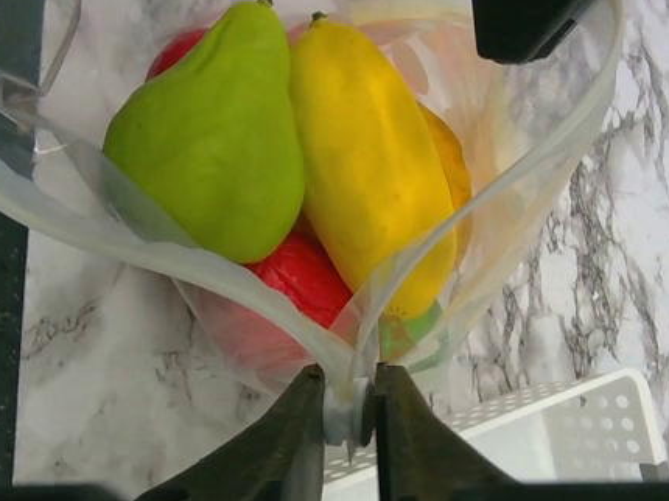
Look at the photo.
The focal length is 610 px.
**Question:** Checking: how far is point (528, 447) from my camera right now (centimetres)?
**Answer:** 41.5 centimetres.

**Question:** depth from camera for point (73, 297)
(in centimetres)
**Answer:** 31.2 centimetres.

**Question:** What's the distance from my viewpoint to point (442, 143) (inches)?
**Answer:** 9.6 inches.

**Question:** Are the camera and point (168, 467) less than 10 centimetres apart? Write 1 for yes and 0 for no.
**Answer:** 0

